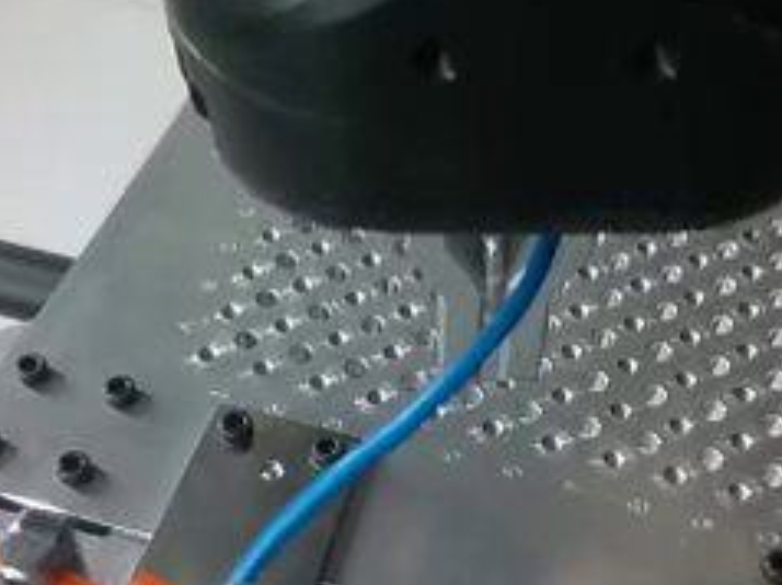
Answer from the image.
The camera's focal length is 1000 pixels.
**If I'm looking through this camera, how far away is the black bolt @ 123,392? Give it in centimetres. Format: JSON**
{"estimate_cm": 32.3}

